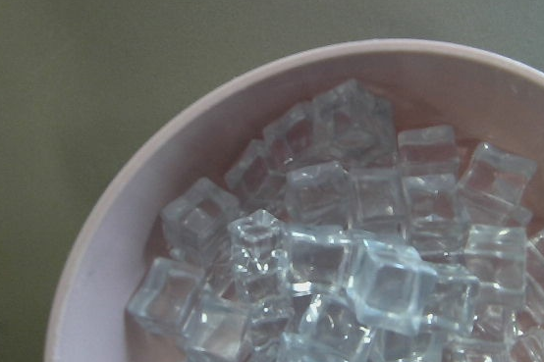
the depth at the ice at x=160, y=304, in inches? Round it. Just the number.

7

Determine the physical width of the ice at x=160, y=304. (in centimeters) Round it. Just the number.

2

